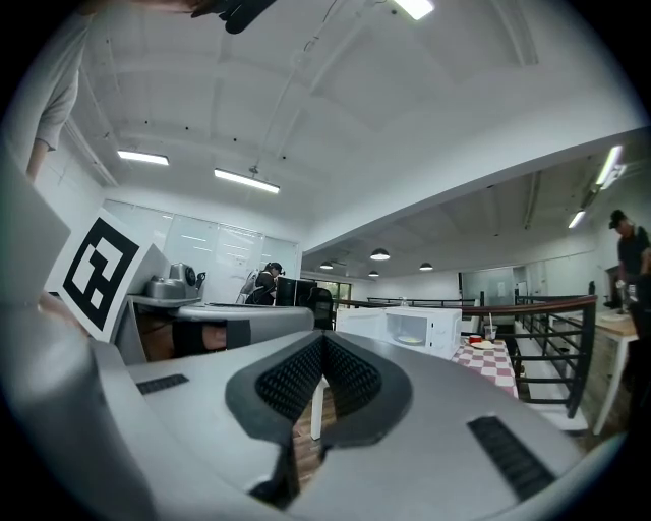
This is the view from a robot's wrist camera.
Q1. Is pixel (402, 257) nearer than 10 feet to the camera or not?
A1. Nope

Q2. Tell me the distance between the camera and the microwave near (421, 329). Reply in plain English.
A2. Looks like 3.1 feet.

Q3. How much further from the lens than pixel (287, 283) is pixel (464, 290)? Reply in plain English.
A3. Just about 8.7 feet.

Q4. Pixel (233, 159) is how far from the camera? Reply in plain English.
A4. It's roughly 9.0 feet from the lens.

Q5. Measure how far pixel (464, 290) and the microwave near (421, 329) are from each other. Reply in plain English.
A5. The distance is about 19.6 feet.

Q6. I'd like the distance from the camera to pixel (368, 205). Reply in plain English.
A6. It's 7.6 feet away.

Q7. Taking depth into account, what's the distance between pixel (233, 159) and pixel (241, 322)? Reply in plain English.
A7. That's roughly 13.3 feet.

